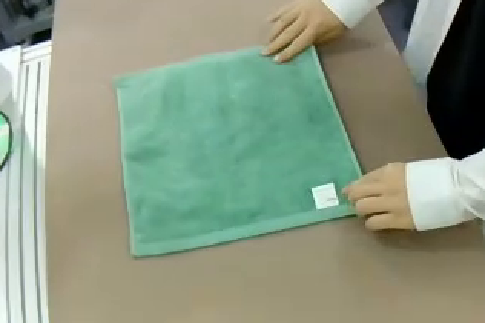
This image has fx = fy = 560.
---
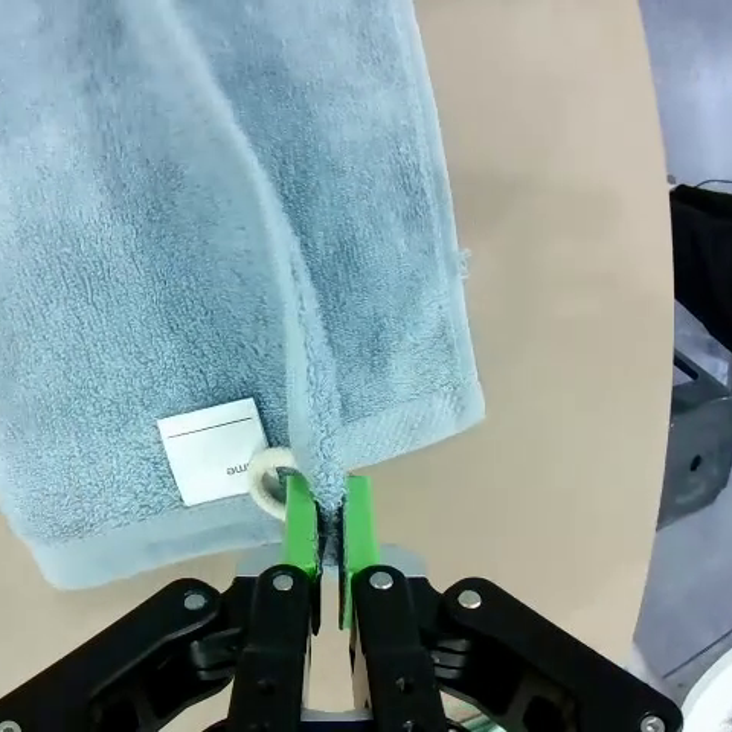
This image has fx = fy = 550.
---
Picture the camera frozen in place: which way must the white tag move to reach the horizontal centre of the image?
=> right
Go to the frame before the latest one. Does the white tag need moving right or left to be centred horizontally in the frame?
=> left
